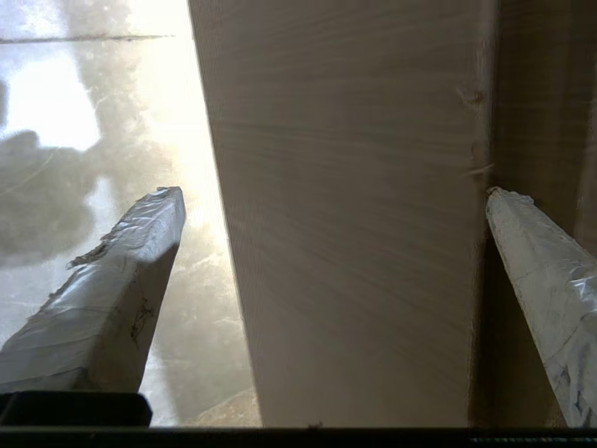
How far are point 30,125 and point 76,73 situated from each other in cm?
7.1

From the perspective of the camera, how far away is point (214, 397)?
59.4 cm

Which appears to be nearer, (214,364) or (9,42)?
(9,42)

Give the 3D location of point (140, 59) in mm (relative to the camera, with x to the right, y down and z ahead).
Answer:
(-173, -180, 443)

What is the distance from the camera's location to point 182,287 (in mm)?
536

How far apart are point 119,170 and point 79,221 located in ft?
0.233

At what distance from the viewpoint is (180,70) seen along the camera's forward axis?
18.36 inches

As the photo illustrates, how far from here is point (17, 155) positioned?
411mm

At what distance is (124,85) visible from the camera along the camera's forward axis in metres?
0.442

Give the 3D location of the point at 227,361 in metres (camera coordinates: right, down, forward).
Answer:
(-0.104, 0.204, 0.594)

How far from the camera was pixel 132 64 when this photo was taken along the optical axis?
0.440m

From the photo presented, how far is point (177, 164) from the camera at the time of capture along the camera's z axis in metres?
0.491

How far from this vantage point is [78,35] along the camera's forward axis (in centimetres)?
40.9

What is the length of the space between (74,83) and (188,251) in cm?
22.8

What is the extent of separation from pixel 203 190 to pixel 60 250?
0.174 m

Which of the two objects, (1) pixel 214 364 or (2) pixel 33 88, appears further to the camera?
(1) pixel 214 364

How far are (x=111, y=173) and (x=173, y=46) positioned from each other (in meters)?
0.160

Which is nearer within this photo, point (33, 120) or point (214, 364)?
point (33, 120)

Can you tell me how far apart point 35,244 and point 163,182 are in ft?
0.493

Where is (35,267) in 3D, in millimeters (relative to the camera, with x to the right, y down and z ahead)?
(-286, 48, 440)

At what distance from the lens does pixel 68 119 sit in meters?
0.425
